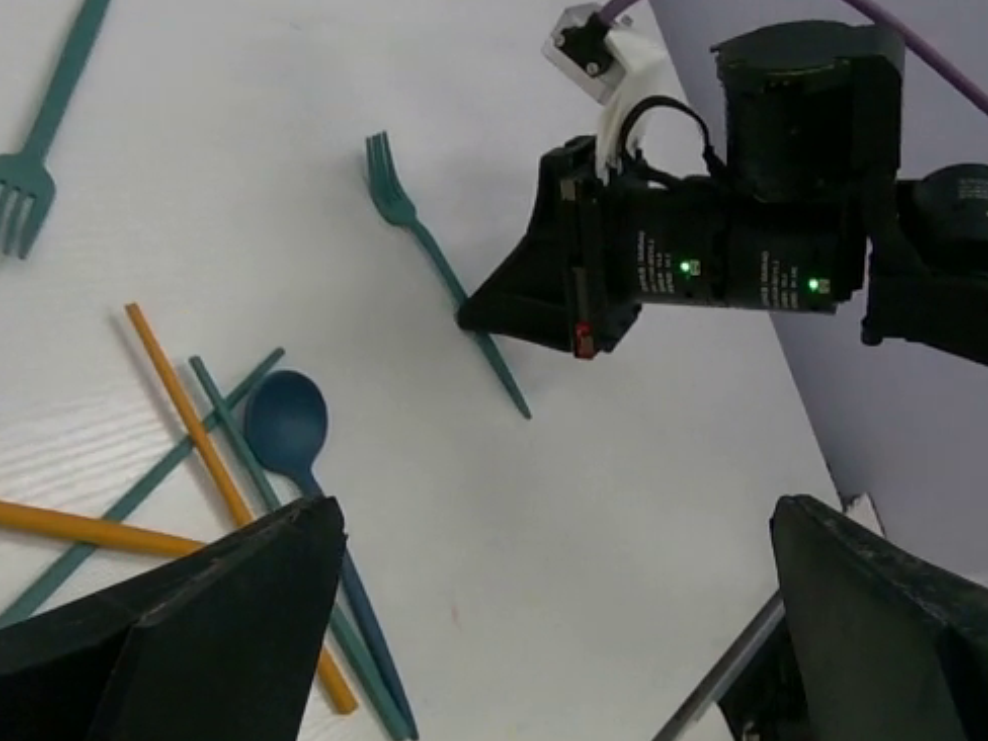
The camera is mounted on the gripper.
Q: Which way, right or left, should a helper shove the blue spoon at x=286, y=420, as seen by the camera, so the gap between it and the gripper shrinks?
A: right
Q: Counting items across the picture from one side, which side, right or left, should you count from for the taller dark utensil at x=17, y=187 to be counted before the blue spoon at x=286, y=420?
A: left
